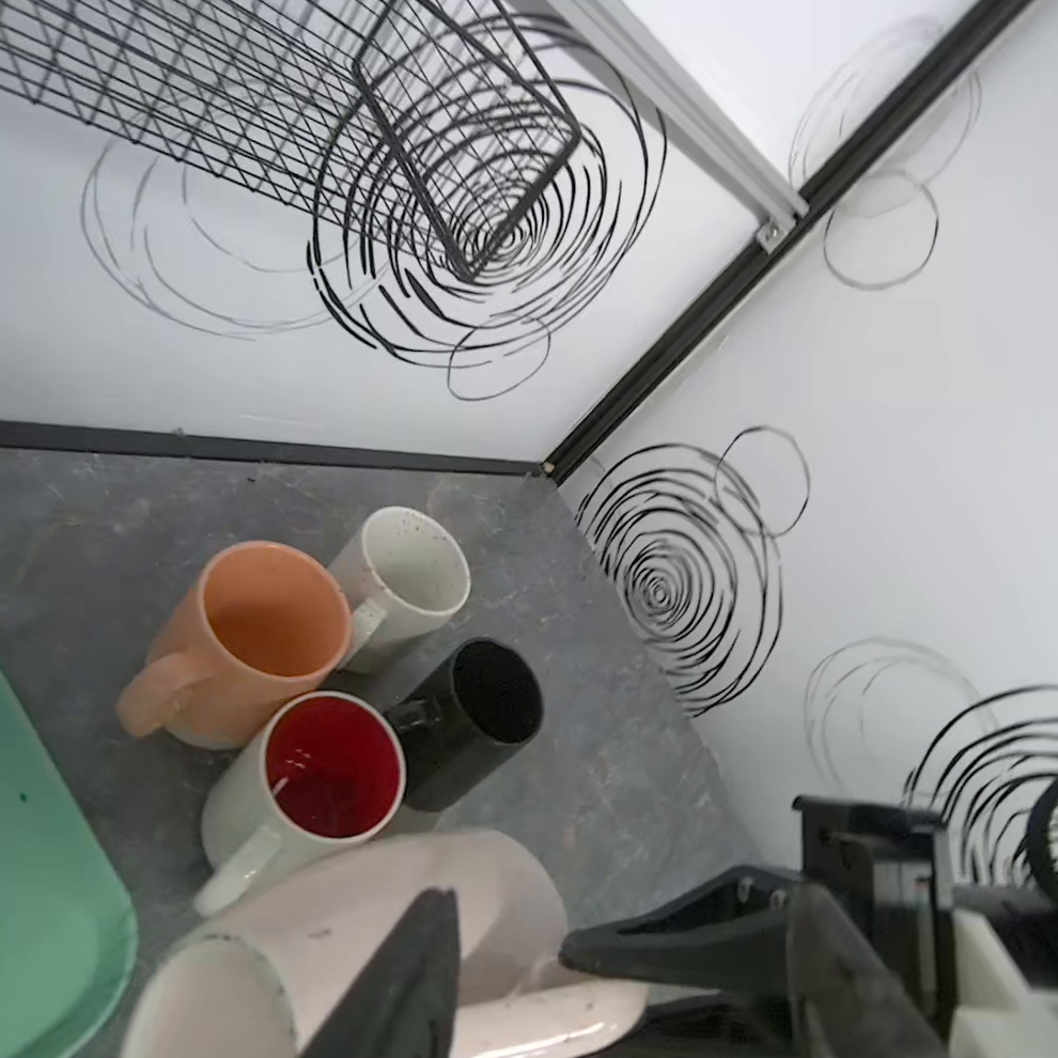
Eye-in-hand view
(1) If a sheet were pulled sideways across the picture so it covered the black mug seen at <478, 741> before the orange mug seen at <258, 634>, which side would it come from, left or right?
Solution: Right
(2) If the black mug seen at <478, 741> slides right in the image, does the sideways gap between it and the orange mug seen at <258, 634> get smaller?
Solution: No
